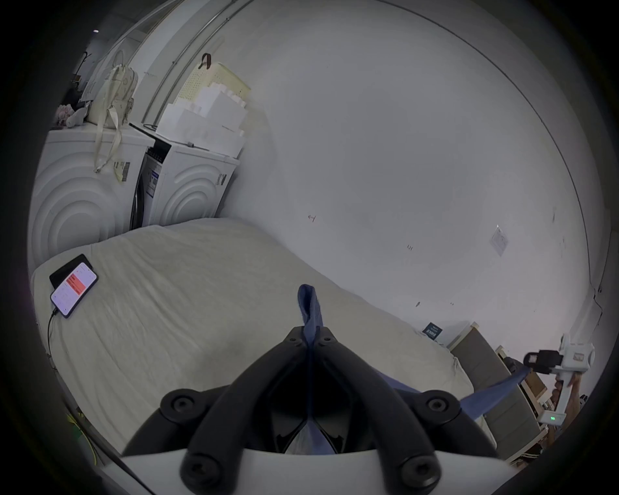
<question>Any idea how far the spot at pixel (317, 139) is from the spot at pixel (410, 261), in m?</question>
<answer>About 0.993 m</answer>
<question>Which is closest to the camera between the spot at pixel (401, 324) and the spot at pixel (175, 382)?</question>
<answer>The spot at pixel (175, 382)</answer>
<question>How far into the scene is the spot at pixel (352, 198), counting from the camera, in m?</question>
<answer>About 1.091 m</answer>
